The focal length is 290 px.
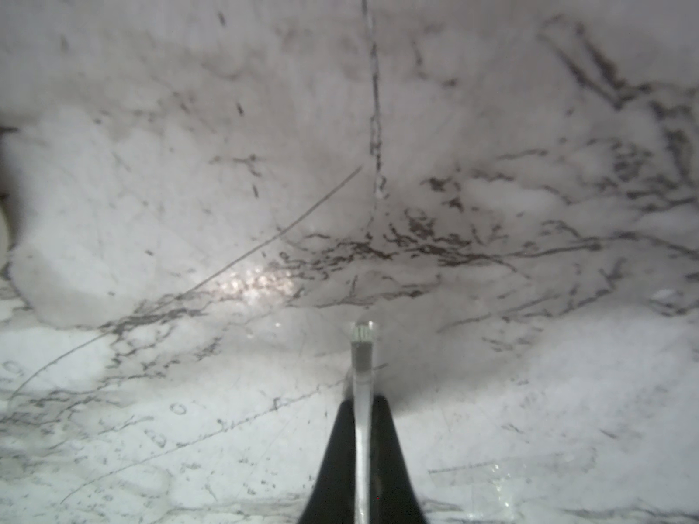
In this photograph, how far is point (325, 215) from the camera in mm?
66

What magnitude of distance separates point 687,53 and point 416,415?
0.101 meters

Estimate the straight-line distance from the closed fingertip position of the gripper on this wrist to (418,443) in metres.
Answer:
0.028

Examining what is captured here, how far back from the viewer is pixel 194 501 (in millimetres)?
138

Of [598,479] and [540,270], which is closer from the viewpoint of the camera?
[540,270]

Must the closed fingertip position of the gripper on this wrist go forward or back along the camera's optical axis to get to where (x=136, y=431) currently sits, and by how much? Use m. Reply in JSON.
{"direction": "forward", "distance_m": 0.018}

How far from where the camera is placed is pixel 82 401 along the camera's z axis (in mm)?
107

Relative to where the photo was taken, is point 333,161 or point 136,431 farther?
point 136,431

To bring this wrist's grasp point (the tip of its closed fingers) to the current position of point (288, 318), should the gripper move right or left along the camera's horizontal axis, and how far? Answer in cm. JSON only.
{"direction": "left", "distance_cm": 1.8}

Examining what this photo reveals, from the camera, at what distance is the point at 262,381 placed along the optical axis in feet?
0.311

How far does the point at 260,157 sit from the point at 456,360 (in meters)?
0.072

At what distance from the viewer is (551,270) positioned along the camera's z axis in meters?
0.068

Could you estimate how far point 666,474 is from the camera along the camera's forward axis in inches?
4.07

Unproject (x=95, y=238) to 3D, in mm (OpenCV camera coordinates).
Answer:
(-62, -6, 74)

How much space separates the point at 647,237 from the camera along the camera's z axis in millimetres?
62

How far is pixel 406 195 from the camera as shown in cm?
6.2

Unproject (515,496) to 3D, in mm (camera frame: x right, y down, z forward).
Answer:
(66, 87, 117)

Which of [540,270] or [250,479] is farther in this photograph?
[250,479]

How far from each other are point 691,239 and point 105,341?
153mm

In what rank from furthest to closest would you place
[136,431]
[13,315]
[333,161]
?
[136,431] → [13,315] → [333,161]

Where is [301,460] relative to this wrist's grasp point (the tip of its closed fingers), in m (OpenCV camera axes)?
(-0.020, 0.024, 0.019)

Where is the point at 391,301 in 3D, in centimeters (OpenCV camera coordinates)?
(1.1, 0.9, 7.6)

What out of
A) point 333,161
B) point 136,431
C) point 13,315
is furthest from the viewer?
point 136,431

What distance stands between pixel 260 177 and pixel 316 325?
39 mm

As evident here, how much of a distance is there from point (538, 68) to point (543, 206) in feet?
0.082

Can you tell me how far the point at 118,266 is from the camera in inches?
3.04

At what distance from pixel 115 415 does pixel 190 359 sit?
1.81 inches
